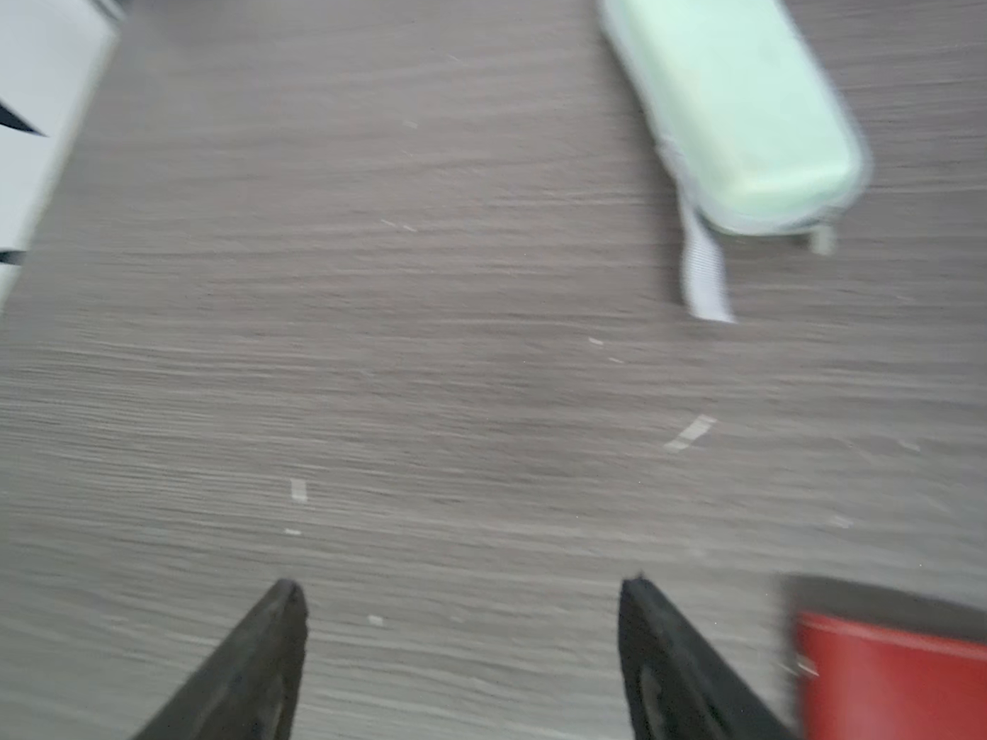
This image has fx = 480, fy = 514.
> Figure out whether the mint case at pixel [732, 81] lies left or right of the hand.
Right
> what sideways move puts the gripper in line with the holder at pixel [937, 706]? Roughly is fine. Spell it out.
Right: sixteen centimetres
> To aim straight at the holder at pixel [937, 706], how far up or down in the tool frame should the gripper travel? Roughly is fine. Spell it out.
Down: eight centimetres
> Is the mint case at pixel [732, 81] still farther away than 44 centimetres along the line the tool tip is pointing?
Nope
